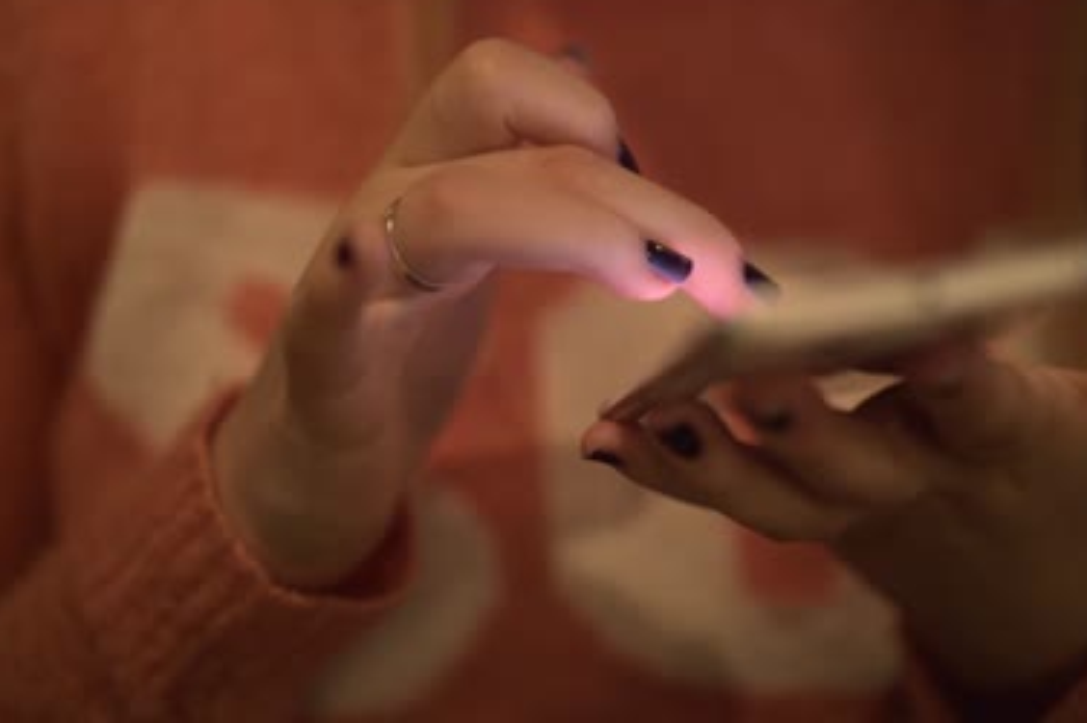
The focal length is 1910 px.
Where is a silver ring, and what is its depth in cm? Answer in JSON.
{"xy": [403, 261], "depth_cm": 43.3}
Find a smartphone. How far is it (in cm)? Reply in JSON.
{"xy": [874, 316], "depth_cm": 37.9}
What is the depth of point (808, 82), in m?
0.58
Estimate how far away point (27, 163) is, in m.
0.58
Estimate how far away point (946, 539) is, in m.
0.48
